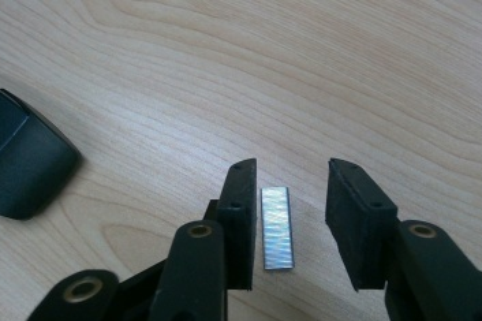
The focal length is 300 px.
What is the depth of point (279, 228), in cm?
13.2
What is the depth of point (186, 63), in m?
0.169
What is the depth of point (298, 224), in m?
0.139
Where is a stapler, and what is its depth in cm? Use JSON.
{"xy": [15, 164], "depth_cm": 13.4}
